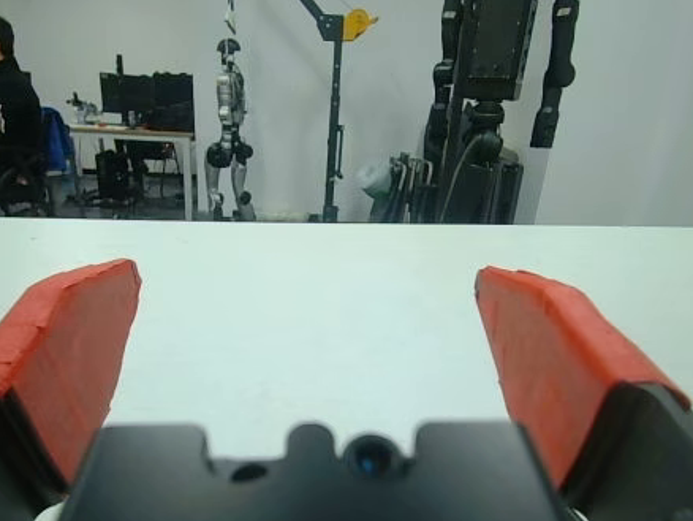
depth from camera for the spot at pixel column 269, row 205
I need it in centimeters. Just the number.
279.0
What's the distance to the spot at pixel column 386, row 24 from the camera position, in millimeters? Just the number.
2595
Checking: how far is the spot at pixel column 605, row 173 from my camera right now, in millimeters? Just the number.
2431
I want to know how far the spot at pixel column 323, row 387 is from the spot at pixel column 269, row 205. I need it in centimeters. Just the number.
258.9
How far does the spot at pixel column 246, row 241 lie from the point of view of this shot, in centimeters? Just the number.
58.2
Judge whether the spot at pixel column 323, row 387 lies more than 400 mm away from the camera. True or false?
false
